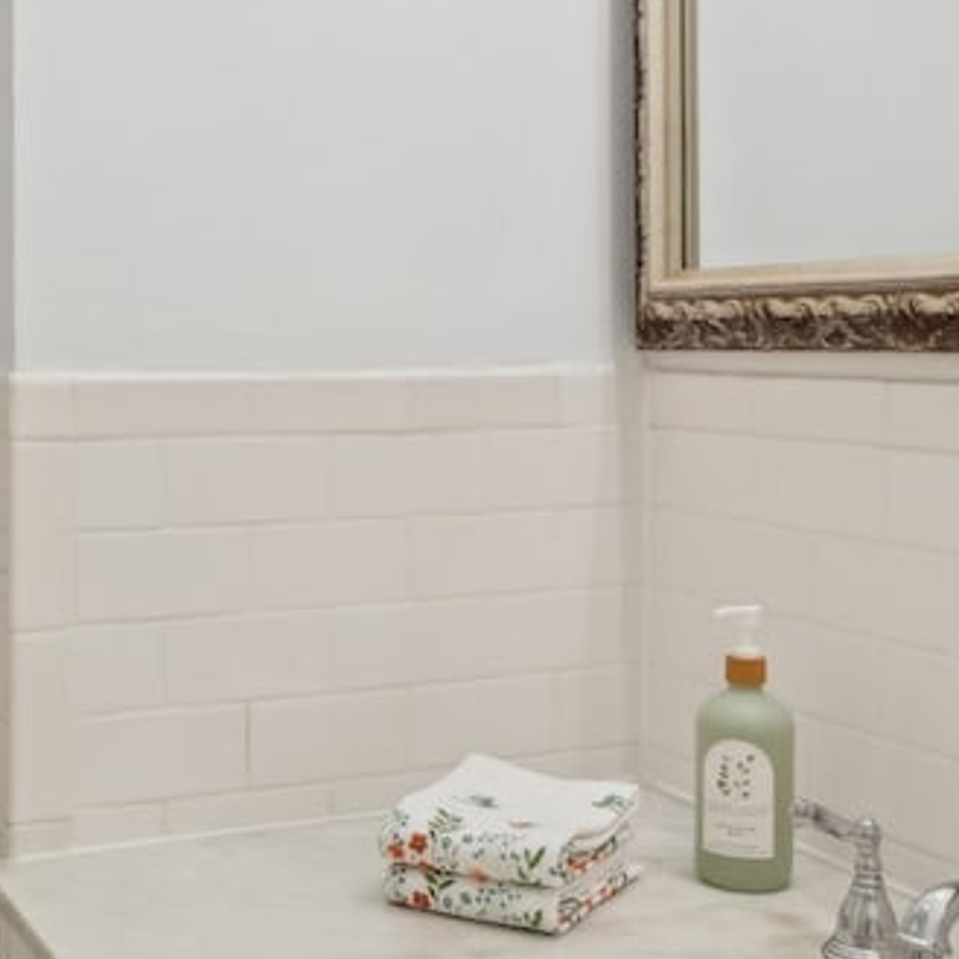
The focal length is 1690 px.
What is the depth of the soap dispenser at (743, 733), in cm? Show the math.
Endpoints: (745, 606), (743, 893)
Actual size ≈ 21.3 cm
Apparent size = √((745 − 743)² + (893 − 606)²) = 287 px
Distance = focal length × actual size ÷ apparent size = 1690 × 21.3 ÷ 287 = 125.4 cm
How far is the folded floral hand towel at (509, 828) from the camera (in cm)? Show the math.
Endpoints: (398, 804), (621, 843)
Actual size ≈ 16.4 cm
Apparent size = √((621 − 398)² + (843 − 804)²) = 226 px
Distance = focal length × actual size ÷ apparent size = 1690 × 16.4 ÷ 226 = 122.6 cm
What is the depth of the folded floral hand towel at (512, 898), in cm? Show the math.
Endpoints: (382, 890), (636, 879)
Actual size ≈ 18.0 cm
Apparent size = √((636 − 382)² + (890 − 879)²) = 254 px
Distance = focal length × actual size ÷ apparent size = 1690 × 18.0 ÷ 254 = 119.8 cm
